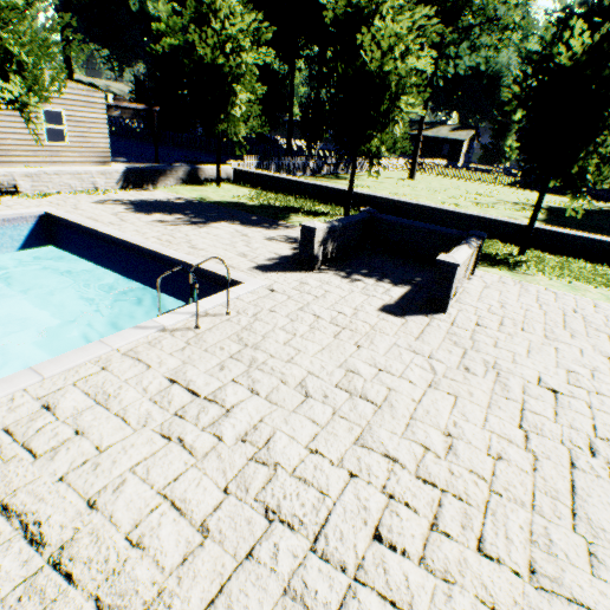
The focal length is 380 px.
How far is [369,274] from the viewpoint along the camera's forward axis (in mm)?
9049

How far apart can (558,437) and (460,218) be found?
1179 centimetres

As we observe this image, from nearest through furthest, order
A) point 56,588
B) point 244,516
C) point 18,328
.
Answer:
1. point 56,588
2. point 244,516
3. point 18,328

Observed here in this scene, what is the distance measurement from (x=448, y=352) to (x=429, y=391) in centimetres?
125

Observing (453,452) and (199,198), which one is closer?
(453,452)

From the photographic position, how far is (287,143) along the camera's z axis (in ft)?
114

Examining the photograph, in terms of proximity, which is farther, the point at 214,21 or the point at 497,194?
the point at 497,194

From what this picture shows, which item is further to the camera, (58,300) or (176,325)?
(58,300)

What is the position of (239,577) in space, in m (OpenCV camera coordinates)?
(-0.47, 1.97, 2.80)

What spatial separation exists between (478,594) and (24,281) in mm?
12975

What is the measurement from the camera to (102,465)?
140 inches

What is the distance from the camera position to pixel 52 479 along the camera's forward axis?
3390mm

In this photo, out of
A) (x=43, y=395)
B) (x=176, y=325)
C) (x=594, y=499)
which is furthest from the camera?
(x=176, y=325)

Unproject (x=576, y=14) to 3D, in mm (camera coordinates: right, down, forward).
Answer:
(7205, -7699, 9591)

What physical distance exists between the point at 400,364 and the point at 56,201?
1227 centimetres

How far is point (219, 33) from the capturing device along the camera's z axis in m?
15.5

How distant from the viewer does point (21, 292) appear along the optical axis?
1133 centimetres

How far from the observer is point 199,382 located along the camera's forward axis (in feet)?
15.6

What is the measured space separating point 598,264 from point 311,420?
12.7 m

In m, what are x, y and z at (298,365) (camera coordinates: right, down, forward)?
(-0.08, 0.84, 5.29)

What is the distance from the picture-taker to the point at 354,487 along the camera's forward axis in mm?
3566

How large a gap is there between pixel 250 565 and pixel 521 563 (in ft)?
7.16

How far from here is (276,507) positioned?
3316 mm
